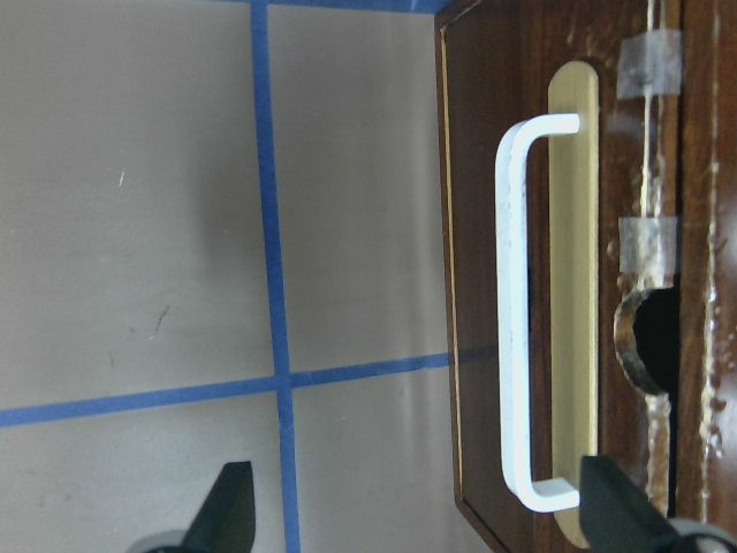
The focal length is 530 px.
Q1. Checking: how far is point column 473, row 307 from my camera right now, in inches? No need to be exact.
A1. 13 in

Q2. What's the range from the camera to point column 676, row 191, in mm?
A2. 183 mm

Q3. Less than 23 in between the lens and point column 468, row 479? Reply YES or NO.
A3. YES

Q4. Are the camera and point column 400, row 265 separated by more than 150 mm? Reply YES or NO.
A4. YES

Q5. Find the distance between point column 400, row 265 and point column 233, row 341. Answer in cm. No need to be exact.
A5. 12 cm

